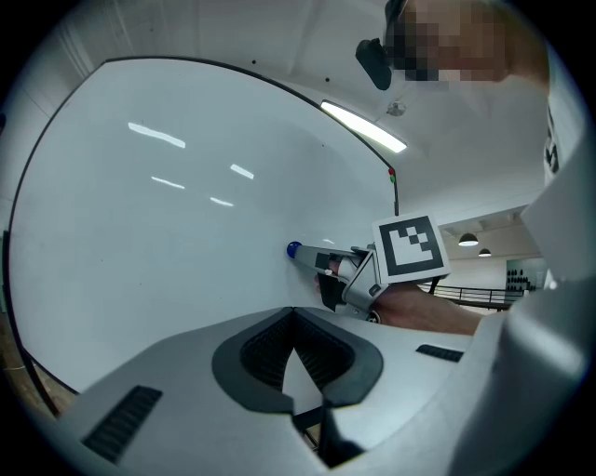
If I'm looking through this camera, how far away is the spot at pixel (253, 143)? Answer in cm.
Roughly 23.0cm from the viewpoint.
At what distance from the camera does the spot at pixel (403, 287) appear? Answer in cm.
Roughly 11.9cm.
In this picture, how far from the camera is the spot at pixel (302, 249)? Answer in cm.
Estimated at 21.0cm.
Does the spot at pixel (388, 289) or the spot at pixel (358, 255) sit farther from the camera?
I'd go with the spot at pixel (358, 255).
which is nearer, the spot at pixel (343, 325) or the spot at pixel (361, 215)
That's the spot at pixel (343, 325).
how far the spot at pixel (388, 289) from the spot at pixel (403, 287)
Answer in cm.
It's about 1.6cm.
